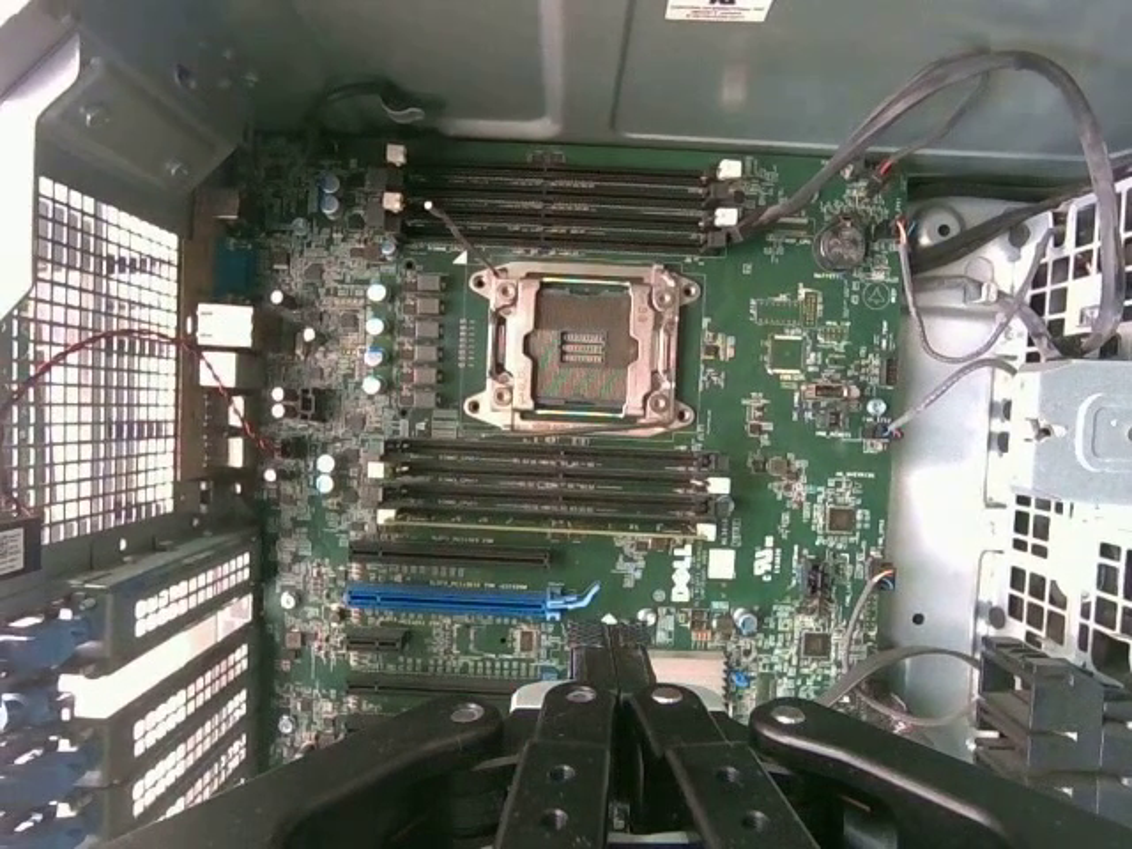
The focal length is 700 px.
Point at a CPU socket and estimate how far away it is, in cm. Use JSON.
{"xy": [579, 331], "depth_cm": 31.3}
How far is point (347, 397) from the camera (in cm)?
31.8
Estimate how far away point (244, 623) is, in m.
0.308
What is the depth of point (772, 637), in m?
0.320
